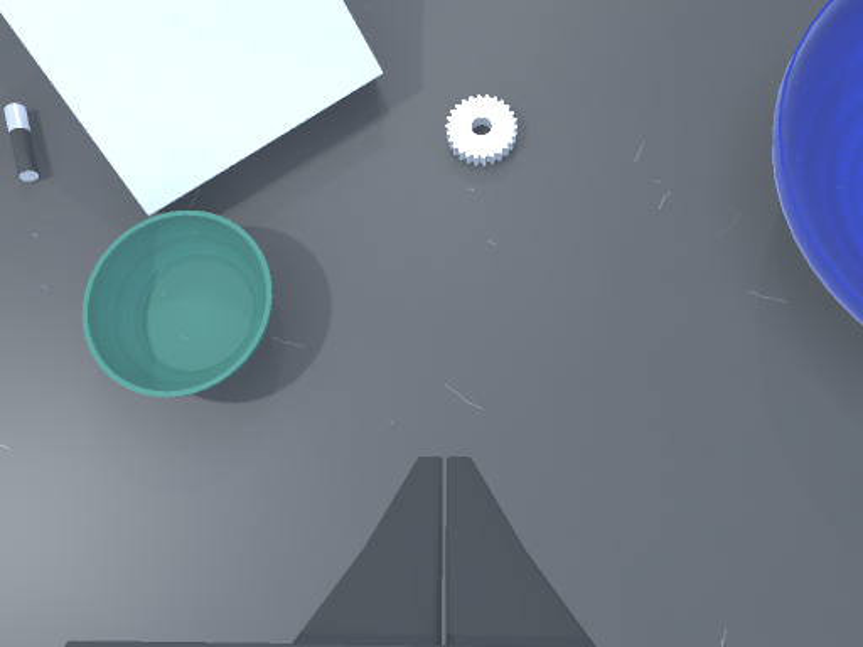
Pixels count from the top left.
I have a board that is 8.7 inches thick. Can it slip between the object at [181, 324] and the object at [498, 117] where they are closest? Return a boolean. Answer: false
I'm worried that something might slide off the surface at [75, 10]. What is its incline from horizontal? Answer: 35°
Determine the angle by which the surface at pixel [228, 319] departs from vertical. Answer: 90°
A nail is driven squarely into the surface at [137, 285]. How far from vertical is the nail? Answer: 49°
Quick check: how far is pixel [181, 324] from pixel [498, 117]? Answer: 7.6 inches
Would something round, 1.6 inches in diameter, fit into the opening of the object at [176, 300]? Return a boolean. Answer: true
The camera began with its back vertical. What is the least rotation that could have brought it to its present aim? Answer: 74°
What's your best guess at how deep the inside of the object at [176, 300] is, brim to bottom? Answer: 1.0 inches
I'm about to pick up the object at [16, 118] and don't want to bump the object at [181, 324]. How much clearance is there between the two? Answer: 3.2 inches
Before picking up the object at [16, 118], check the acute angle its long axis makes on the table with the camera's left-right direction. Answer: 71°
